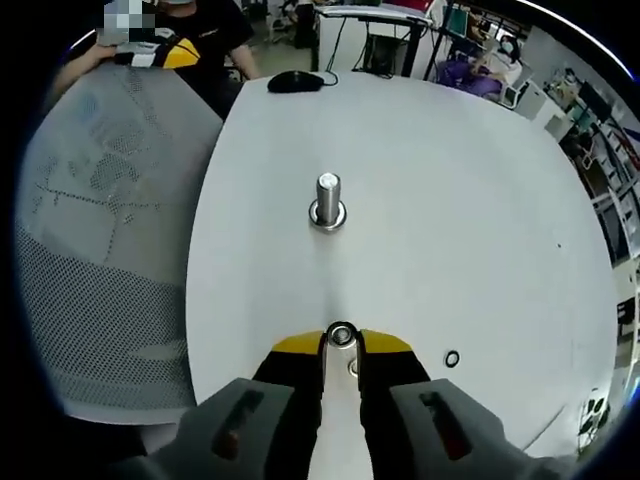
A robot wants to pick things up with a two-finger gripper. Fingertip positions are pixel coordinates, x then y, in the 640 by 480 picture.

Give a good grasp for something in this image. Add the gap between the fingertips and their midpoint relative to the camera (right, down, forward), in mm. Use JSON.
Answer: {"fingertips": [[305, 201], [350, 202]], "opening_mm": 41, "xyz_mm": [-4, -34, 188]}

